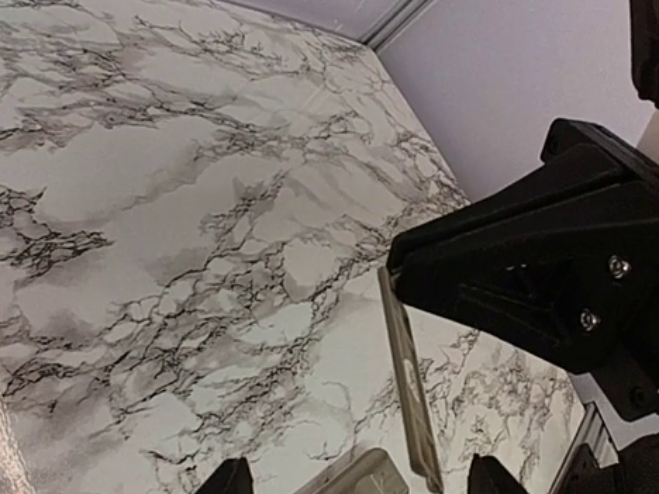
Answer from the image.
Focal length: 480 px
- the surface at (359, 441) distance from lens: 33.4 centimeters.
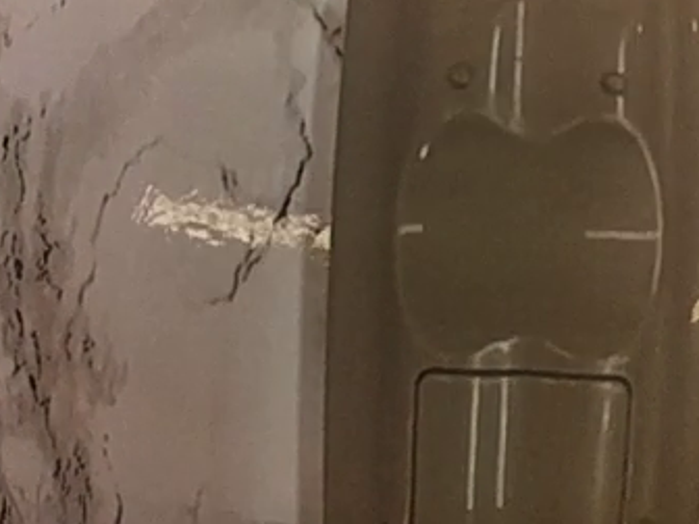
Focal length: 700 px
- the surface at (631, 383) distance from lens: 7.3 centimeters.
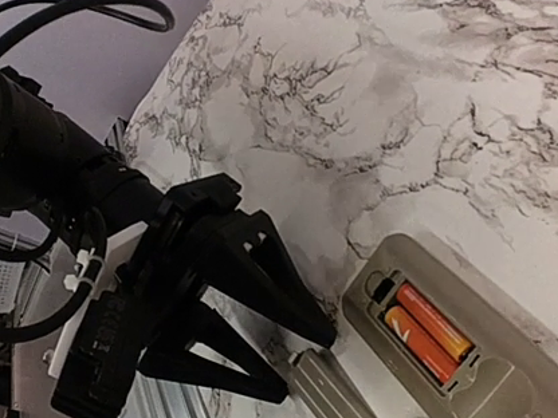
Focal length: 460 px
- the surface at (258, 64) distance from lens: 41.7 centimeters.
